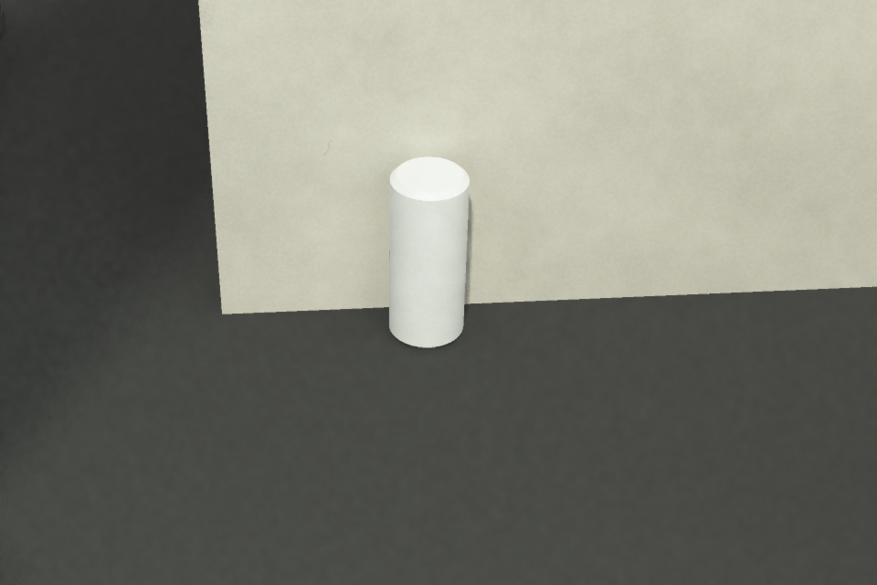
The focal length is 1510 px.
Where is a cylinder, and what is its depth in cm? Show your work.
Pixel: (427, 250)
Endpoints: (425, 347), (430, 157)
Apparent size = sqrt((430 - 425)^2 + (347 - 157)^2) = 190 px
True size ≈ 4.6 cm
Distance = focal length * true size / apparent size = 1510 * 4.6 / 190 = 36.6 cm
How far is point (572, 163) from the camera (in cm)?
35.4
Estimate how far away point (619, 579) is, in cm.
30.1
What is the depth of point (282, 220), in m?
0.355
